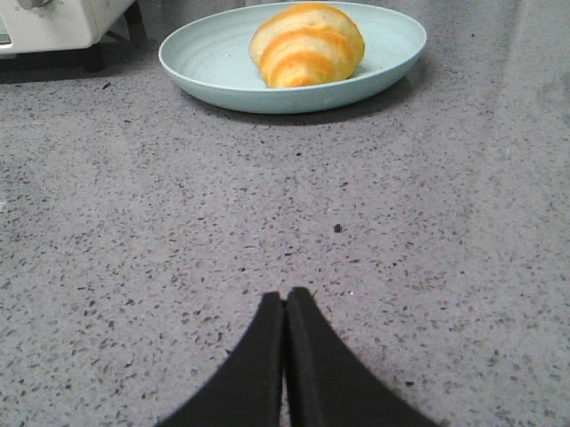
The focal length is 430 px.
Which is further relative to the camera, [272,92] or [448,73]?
[448,73]

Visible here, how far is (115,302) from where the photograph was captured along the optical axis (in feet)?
0.572

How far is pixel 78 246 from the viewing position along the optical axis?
20.2 cm

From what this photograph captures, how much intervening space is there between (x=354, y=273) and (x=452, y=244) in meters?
0.046

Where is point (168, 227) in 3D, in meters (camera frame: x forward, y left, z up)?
(0.209, 0.057, -0.011)

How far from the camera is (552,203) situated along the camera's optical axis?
204 mm

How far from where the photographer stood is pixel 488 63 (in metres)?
0.337

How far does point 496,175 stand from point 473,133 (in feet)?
0.141

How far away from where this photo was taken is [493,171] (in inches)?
8.94

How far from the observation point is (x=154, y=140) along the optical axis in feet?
0.911

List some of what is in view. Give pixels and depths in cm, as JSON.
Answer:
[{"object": "golden-orange bread", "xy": [308, 44], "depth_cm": 28.9}, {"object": "pale green plate", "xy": [222, 72], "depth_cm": 35.2}]

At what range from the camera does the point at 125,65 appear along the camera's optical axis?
38.9cm

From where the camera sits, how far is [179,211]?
0.716 ft

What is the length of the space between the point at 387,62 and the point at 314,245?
20.9cm

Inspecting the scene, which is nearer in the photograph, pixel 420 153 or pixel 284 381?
pixel 284 381

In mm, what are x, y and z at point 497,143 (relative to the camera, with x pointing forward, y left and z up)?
(248, -118, 34)

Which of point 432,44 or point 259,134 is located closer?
point 259,134

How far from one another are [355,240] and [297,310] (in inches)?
3.88
